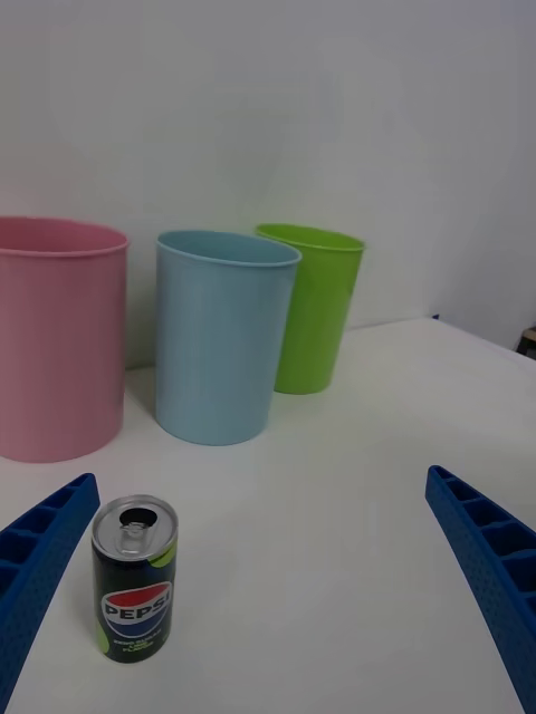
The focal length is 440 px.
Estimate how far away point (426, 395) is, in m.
0.722
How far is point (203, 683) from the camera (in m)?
0.286
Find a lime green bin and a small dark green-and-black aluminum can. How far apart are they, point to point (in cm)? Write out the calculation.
Lime green bin: pixel (312, 307), depth ≈ 59.5 cm
Small dark green-and-black aluminum can: pixel (135, 579), depth ≈ 25.7 cm
Offset across the image ≈ 24.4 cm
Depth offset = 59.5 − 25.7 = 33.8 cm
Distance = √(offset across the image² + depth offset²) = √(24.4² + 33.8²) = 41.7 cm
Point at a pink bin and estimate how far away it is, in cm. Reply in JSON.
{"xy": [55, 334], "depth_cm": 40.2}
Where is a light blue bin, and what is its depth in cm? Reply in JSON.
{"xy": [219, 334], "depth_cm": 46.0}
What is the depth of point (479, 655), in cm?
32.2
